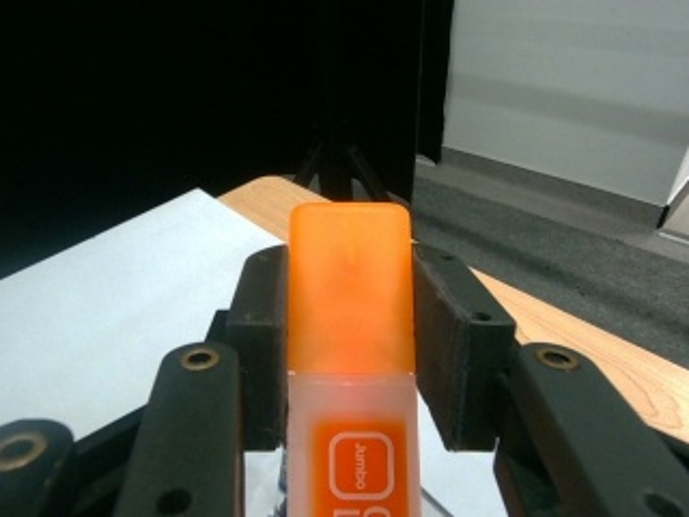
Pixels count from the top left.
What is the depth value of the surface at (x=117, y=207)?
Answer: 90.2 cm.
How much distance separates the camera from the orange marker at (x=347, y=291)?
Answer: 8.1 cm.
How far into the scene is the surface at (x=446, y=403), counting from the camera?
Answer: 7.4 cm.
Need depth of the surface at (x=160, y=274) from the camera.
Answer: 39.5 cm.
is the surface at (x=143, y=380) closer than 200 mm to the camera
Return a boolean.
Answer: False
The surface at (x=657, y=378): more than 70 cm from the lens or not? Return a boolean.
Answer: False
